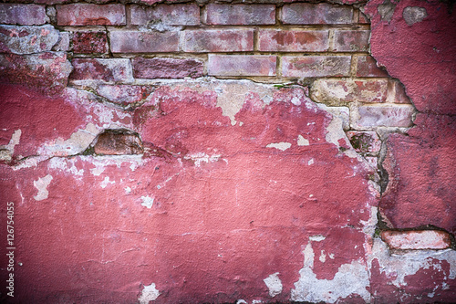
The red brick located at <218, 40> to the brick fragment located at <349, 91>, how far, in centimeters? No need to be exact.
About 43 centimeters
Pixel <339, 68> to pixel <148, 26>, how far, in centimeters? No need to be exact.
About 60 centimeters
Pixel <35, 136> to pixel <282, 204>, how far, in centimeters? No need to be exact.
About 80 centimeters
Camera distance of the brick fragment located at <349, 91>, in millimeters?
About 982 millimeters
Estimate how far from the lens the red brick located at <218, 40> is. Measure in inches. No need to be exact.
About 38 inches
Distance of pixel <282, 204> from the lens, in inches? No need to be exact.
About 40 inches
